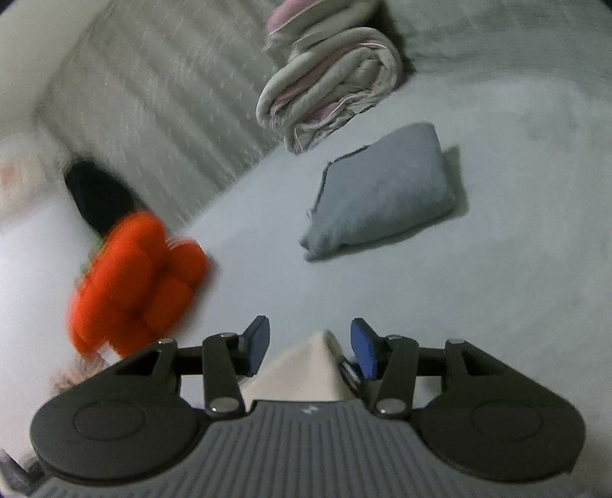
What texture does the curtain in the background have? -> Long folds or pleats
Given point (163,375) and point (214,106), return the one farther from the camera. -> point (214,106)
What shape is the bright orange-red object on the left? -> Puffy, with rounded lobes
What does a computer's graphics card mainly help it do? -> Render images and video
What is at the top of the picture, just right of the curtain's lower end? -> It is a pile of thick bedding, folded or rolled up.
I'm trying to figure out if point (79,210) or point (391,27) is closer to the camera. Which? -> point (391,27)
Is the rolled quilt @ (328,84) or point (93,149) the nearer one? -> rolled quilt @ (328,84)
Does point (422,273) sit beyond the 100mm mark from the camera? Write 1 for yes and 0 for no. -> 1
